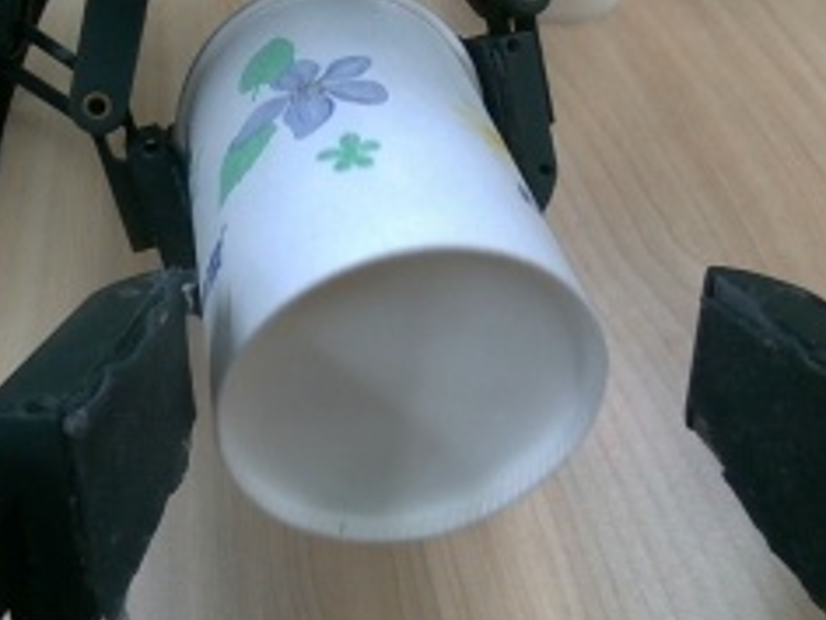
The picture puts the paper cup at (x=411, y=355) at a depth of 0.103m.
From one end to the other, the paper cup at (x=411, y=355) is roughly 0.100m.
